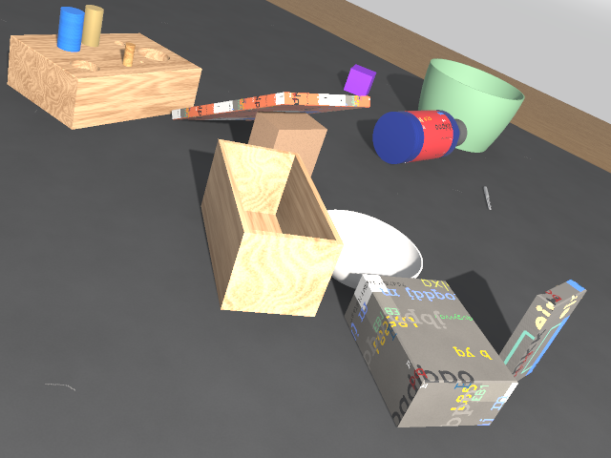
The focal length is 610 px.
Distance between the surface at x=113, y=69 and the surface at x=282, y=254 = 24.6cm
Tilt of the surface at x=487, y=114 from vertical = 7 degrees
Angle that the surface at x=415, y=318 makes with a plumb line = 90 degrees
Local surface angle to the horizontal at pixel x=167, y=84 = 90 degrees
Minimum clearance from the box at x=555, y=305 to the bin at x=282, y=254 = 10.4cm
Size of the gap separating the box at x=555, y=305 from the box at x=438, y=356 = 1.4cm
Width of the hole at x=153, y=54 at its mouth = 2.9cm
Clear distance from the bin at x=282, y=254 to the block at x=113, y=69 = 12.3cm
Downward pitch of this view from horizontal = 29 degrees
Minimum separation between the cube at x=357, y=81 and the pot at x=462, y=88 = 6.2cm
